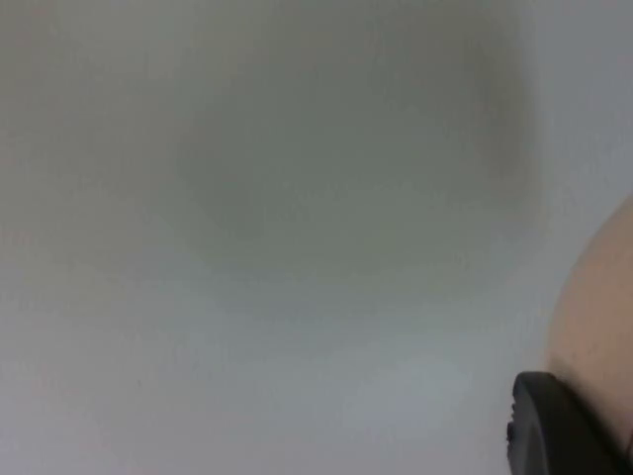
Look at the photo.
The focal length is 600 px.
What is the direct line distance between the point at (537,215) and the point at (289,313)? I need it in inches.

About 4.6 inches apart.

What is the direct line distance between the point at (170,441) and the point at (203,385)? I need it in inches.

About 1.0 inches apart.

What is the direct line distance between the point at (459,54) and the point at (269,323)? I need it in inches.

About 5.2 inches apart.

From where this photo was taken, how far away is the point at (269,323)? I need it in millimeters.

It's 242 millimeters away.

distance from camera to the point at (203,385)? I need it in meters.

0.240 meters, roughly.

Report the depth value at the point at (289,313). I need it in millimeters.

The camera is 244 millimeters from the point at (289,313).

